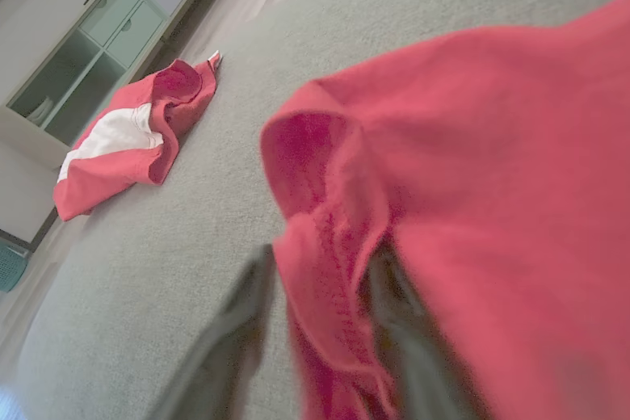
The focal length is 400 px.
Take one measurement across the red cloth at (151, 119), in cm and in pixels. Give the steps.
Real size ~ 18.5 cm
Opposite edges: (79, 214), (191, 67)
Size in the image = sqrt((191 - 79)**2 + (214 - 67)**2) = 185 px
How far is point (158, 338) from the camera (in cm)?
22.1
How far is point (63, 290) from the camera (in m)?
0.37
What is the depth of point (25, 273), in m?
1.87
